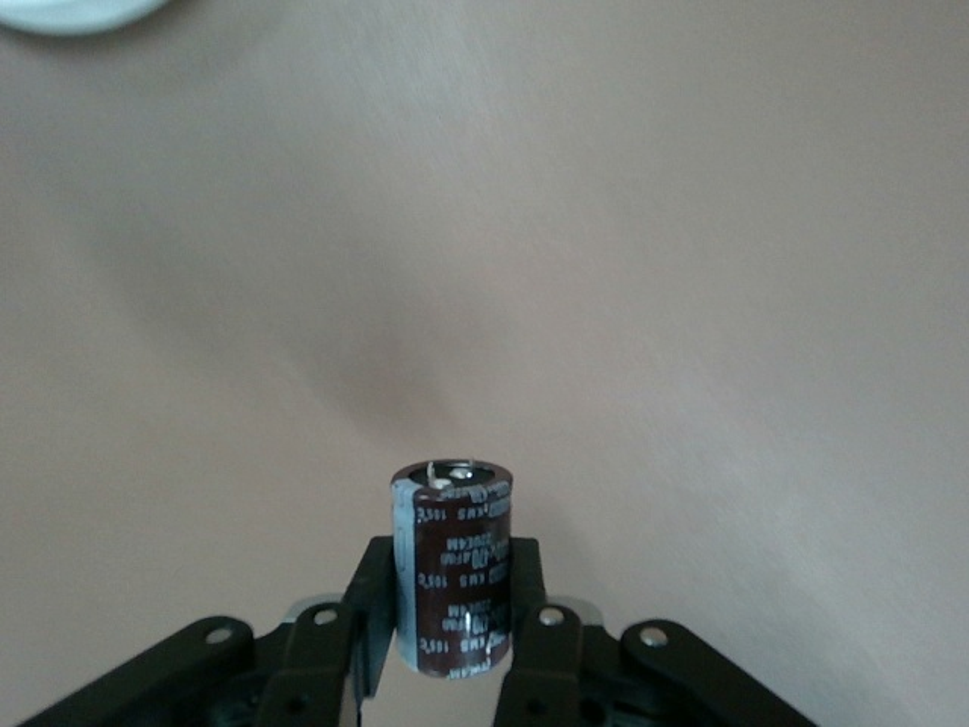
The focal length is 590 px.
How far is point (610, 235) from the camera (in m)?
0.229
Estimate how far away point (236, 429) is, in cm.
25.0
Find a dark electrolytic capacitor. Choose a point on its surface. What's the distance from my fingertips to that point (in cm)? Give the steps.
Where the fingertips would meet: pixel (452, 591), depth ~ 16.4 cm
Dark electrolytic capacitor: pixel (451, 503), depth ~ 13.5 cm
Ahead = object depth - fingertip depth = 13.5 - 16.4 = -2.9 cm
Right of the fingertips ~ 0.2 cm
Down from the fingertips ~ -3.1 cm
Straight-line distance = sqrt(ahead**2 + right**2 + down**2) = sqrt((-2.9)**2 + 0.2**2 + (-3.1)**2) = 4.2 cm
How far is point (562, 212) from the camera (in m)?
0.229
